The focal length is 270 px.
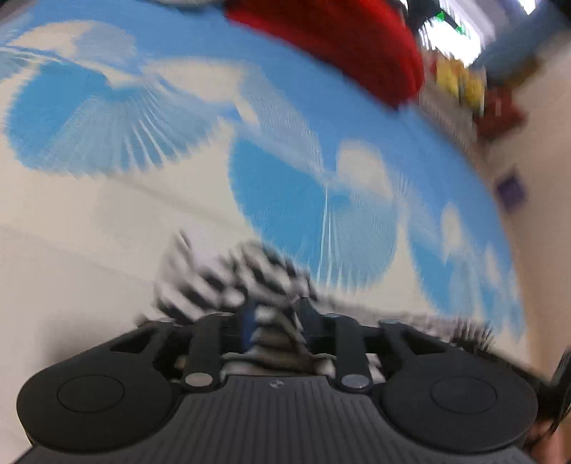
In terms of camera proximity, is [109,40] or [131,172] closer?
[131,172]

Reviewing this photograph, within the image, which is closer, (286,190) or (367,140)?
(286,190)

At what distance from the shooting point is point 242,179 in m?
0.231

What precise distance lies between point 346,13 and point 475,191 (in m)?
0.737

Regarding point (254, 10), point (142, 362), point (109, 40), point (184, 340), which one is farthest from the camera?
point (254, 10)

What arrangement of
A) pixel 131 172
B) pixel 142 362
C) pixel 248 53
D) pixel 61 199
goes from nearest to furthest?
pixel 142 362, pixel 61 199, pixel 131 172, pixel 248 53

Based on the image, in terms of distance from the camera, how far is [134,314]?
13.7 cm

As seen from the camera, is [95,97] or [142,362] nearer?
[142,362]

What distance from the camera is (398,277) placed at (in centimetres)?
28.5

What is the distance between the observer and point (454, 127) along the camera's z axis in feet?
3.489

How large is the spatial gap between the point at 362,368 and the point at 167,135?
22.6 cm

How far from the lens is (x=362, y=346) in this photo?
7.5 centimetres

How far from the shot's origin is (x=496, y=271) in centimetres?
52.9

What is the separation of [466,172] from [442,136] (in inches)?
6.79

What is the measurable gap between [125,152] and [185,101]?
0.313ft

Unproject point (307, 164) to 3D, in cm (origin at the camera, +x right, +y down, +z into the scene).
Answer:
(3.2, -8.2, 29.3)

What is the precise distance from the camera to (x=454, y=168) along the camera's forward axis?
70.1 cm

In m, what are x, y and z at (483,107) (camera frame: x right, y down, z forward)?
(1.108, -0.701, 0.984)

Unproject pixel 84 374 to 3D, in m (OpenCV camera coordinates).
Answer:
(-0.052, 0.037, 0.050)

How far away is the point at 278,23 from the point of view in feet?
1.451

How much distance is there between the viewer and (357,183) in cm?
33.3

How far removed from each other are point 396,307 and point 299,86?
35.9cm

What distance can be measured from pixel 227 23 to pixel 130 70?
310mm
